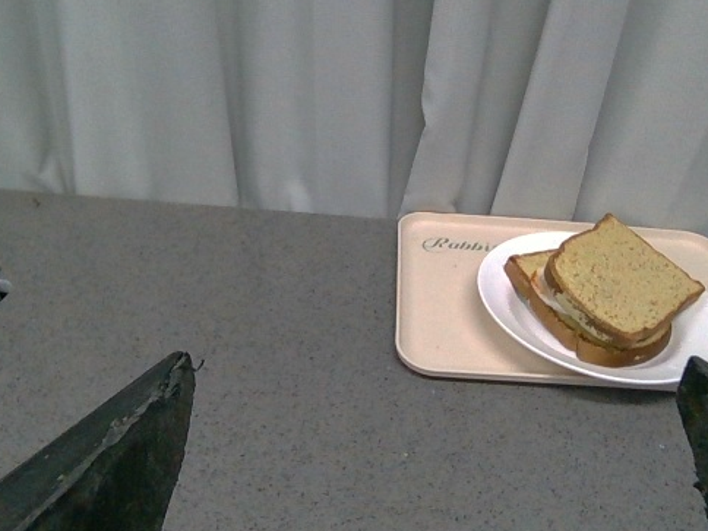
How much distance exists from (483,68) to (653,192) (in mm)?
254

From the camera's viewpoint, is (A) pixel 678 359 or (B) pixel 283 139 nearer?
(A) pixel 678 359

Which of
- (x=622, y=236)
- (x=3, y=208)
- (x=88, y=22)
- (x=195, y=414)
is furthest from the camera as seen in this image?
(x=3, y=208)

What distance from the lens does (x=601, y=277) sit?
1.631 ft

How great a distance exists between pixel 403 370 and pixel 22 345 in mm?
323

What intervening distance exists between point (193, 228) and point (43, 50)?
0.249 m

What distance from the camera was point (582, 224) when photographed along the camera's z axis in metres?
0.686

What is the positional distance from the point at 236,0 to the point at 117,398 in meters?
0.585

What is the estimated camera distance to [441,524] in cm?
37.0

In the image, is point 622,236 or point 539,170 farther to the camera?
point 539,170

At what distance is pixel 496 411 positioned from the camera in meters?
0.451

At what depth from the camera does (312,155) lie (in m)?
0.669

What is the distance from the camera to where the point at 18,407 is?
445 millimetres

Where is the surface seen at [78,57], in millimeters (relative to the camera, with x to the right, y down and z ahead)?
(-291, -220, 624)

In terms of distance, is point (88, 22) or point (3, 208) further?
point (3, 208)

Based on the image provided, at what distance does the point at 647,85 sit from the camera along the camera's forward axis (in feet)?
1.947

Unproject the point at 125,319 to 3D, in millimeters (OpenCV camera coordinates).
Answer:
(-207, 49, 537)

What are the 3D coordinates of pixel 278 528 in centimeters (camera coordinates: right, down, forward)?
(-4.7, 16.5, 36.7)

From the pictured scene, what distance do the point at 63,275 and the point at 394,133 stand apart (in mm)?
375

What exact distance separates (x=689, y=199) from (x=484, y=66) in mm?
297

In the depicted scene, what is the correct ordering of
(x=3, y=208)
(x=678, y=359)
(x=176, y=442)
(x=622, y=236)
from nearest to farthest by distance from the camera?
(x=176, y=442) < (x=678, y=359) < (x=622, y=236) < (x=3, y=208)

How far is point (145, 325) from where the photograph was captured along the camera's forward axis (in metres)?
0.529

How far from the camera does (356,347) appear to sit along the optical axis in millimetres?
513
